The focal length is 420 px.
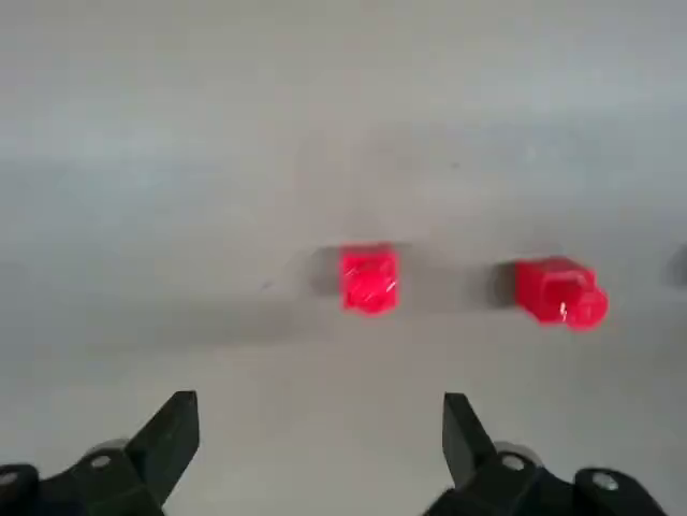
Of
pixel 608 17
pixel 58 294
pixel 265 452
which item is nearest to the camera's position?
pixel 608 17

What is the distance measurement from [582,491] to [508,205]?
0.21 m

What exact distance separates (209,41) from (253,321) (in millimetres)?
183

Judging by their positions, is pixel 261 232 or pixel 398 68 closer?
pixel 398 68

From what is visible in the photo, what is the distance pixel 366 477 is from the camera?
12.86 inches

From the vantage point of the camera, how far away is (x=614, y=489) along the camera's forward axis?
3.38 inches

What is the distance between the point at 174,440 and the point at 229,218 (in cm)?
17.9

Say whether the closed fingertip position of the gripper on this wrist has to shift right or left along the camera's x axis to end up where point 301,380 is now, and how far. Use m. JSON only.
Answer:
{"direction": "left", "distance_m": 0.024}

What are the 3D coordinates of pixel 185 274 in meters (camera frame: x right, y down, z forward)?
(-0.111, 0.007, 0.288)

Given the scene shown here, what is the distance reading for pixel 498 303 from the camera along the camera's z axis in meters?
0.29

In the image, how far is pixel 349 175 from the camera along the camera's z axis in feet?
0.89

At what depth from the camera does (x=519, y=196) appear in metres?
0.27

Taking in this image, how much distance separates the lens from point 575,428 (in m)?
0.32

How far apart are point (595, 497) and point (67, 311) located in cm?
32.7

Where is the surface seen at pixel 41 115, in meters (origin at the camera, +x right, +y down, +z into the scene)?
(-0.193, -0.094, 0.262)

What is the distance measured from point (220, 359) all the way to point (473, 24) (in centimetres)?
27.9

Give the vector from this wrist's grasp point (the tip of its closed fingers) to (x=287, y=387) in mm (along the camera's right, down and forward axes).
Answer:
(-35, 41, 152)

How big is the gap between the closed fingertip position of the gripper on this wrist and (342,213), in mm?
147

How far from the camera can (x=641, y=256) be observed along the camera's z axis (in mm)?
285

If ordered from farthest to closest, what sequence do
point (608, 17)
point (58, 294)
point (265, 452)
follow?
point (265, 452)
point (58, 294)
point (608, 17)

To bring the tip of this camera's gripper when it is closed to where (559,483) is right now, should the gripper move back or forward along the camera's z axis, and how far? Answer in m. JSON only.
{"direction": "back", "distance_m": 0.059}

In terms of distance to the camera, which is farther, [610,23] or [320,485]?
[320,485]

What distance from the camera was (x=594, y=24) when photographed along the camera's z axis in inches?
9.84

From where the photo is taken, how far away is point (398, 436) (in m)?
0.32

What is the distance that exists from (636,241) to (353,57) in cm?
22.5

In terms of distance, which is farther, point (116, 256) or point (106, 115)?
point (116, 256)

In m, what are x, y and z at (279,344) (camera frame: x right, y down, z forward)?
(-0.047, 0.058, 0.300)
